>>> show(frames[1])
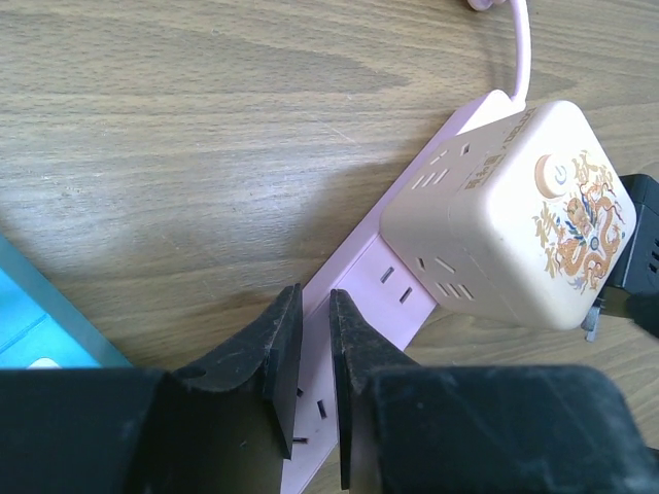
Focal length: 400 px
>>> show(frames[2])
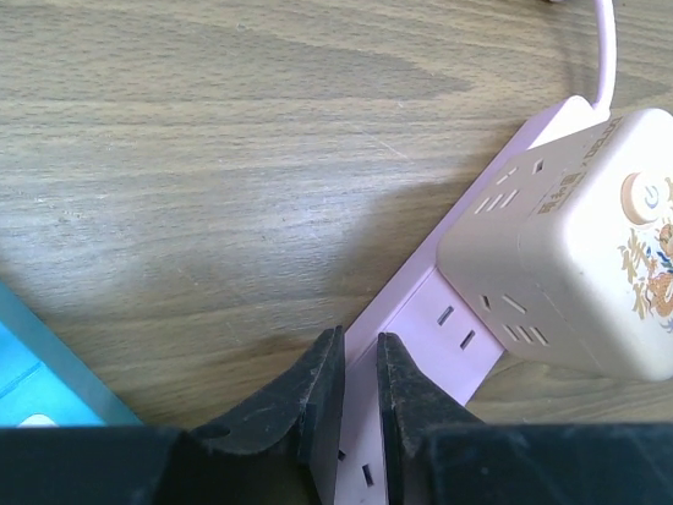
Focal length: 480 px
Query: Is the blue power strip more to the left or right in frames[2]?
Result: left
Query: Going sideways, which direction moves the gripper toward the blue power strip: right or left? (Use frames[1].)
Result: left
